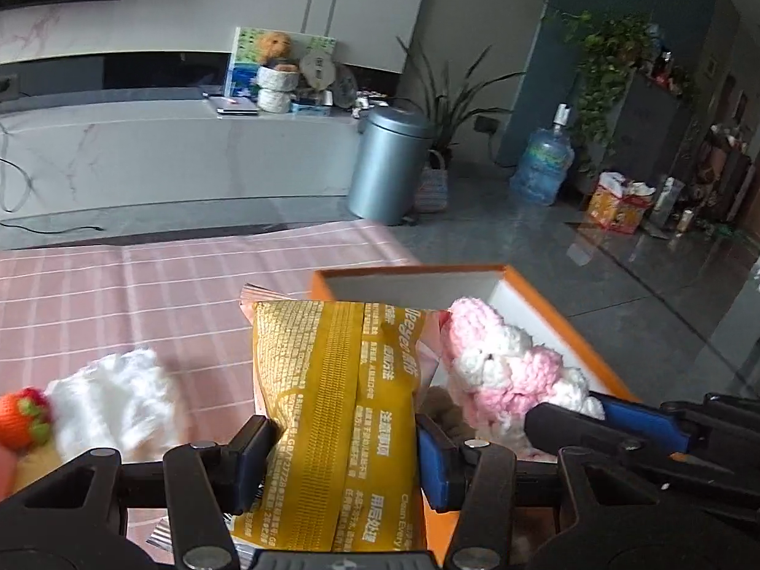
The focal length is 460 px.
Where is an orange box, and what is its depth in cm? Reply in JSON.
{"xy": [619, 215], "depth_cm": 233.3}
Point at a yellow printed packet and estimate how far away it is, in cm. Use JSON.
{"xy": [336, 370], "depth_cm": 13.5}
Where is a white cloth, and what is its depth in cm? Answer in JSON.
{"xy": [121, 403], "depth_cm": 32.6}
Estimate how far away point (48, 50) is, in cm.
113.1
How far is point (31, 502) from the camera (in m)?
0.068
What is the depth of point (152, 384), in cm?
35.0
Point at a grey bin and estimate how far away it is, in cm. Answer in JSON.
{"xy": [397, 137], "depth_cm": 146.9}
